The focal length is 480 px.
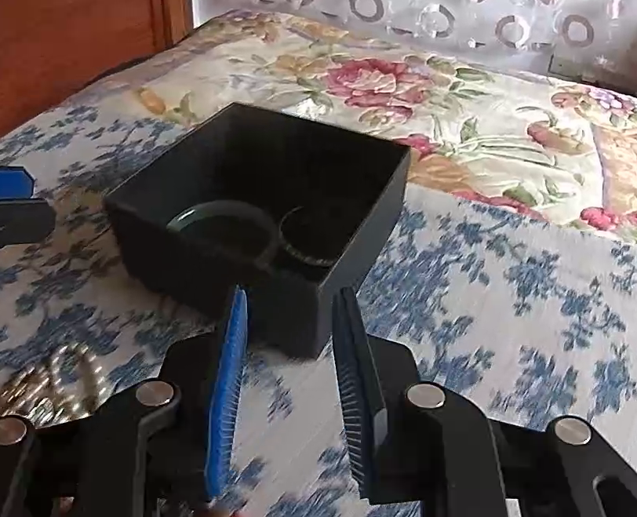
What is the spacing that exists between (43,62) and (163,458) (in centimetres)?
114.9

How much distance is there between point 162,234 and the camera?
222 millimetres

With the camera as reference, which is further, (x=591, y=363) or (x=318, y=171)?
(x=318, y=171)

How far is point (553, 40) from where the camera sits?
1717 mm

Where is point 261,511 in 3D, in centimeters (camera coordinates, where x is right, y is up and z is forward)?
(-2.1, -10.6, 18.0)

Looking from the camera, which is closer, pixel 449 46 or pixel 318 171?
pixel 318 171

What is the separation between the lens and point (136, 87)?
0.919 metres

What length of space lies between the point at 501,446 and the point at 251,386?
0.162 metres

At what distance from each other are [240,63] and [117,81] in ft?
1.123

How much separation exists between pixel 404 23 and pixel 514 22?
0.488m

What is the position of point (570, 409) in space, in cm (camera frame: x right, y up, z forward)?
(12.6, -8.0, 21.1)

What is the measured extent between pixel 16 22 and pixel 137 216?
3.043 feet

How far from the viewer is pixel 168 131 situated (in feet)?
1.274

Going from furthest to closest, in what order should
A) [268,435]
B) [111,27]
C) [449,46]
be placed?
[449,46]
[111,27]
[268,435]

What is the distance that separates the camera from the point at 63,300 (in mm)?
253

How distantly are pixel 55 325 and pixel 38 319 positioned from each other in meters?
0.013

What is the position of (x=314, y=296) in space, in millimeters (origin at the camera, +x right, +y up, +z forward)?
(-1, -16, 199)

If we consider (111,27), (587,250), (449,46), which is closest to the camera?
(587,250)

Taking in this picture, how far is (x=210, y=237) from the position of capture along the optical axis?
0.963 ft

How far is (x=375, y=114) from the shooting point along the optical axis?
101.5 cm

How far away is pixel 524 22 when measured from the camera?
5.637ft

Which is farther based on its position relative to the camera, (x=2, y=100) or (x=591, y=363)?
(x=2, y=100)

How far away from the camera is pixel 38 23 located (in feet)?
2.810
